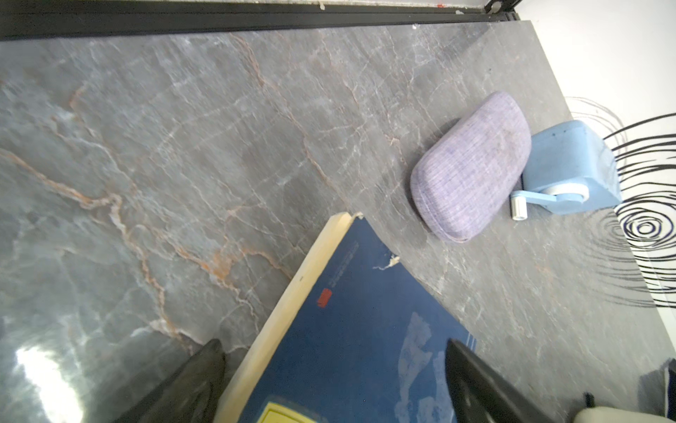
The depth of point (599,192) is 22.0 cm.
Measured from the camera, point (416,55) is 20.8 cm away.
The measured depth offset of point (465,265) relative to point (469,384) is 10.6 cm.
